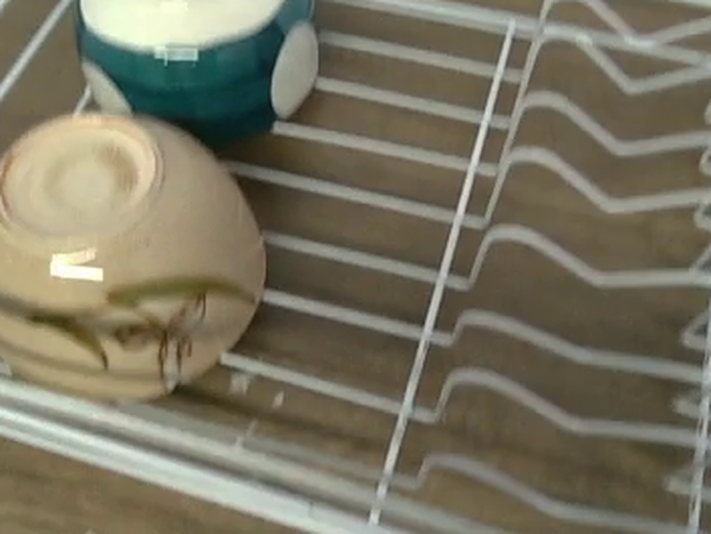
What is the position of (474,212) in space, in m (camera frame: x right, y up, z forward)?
(0.055, 0.025, 0.366)

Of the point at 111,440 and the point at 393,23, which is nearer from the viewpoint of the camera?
the point at 111,440

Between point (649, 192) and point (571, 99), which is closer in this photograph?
point (649, 192)

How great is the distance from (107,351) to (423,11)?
268mm

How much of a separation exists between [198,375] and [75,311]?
0.072 m

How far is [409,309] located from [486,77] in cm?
14.5

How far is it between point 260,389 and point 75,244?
3.87 inches

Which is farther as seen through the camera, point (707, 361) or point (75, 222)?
point (707, 361)

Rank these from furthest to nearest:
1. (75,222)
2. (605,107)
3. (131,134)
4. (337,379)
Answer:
(605,107) → (337,379) → (131,134) → (75,222)

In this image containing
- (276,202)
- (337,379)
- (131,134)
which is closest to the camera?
(131,134)

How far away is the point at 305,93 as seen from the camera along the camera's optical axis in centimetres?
38.0

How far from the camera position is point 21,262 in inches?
10.12

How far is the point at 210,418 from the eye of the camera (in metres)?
0.311

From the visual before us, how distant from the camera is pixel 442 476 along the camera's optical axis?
0.992 ft

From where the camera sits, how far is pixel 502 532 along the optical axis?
0.291 metres

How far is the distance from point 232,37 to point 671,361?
228mm

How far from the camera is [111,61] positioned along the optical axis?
33.7 centimetres

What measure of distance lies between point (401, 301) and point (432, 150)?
8.6 centimetres

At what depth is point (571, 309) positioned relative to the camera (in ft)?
1.123

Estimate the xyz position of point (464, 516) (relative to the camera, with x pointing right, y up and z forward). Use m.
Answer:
(0.041, -0.095, 0.294)

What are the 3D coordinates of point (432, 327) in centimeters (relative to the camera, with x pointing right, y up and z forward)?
(3.2, -2.6, 33.1)

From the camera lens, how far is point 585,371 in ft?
1.073

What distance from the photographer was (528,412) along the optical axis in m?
0.317
